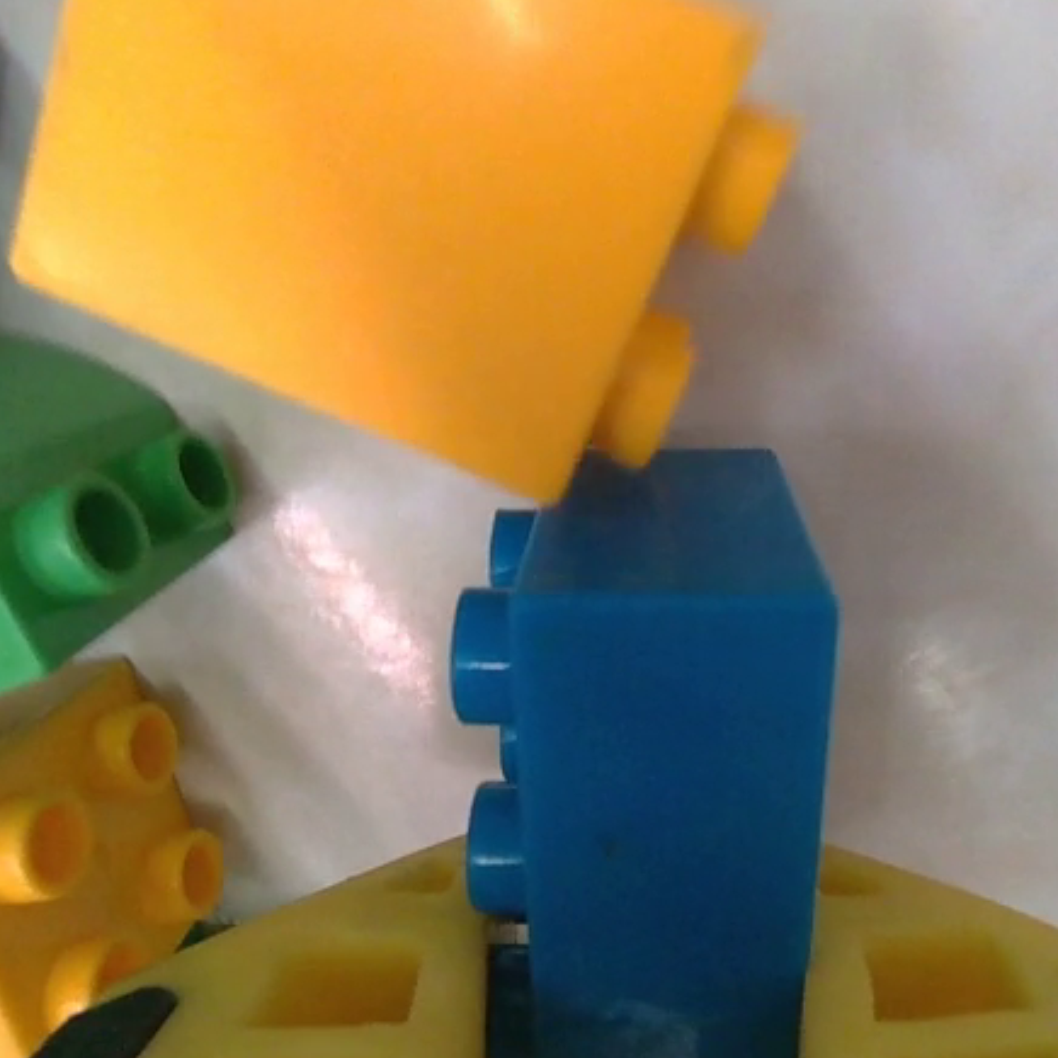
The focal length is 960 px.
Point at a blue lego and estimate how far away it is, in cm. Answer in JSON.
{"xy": [646, 649], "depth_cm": 5.7}
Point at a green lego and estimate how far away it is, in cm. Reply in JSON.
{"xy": [25, 493], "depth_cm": 7.2}
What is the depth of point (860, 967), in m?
0.068
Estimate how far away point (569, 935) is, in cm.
6.3
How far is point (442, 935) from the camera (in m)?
0.070
